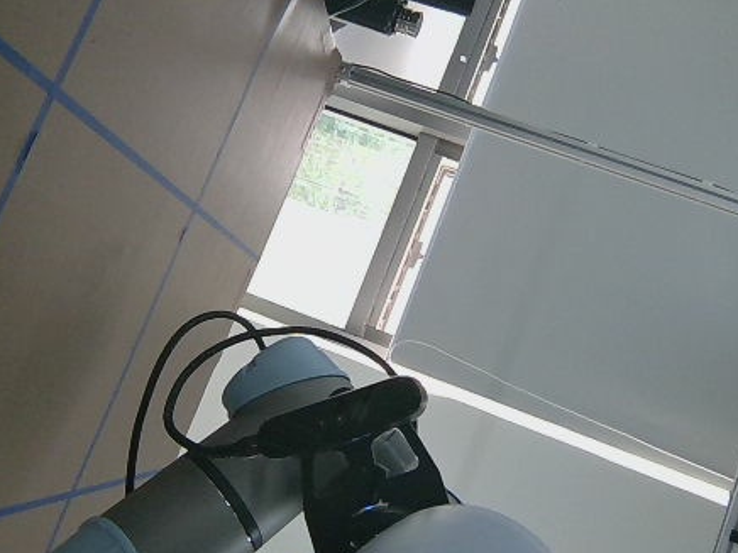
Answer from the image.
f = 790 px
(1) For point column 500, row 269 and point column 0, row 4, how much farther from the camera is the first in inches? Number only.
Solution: 73.0
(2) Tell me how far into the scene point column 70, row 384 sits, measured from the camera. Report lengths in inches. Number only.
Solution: 34.3
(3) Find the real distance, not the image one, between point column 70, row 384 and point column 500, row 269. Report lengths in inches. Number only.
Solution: 66.9
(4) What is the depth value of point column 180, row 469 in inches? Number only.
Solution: 19.6
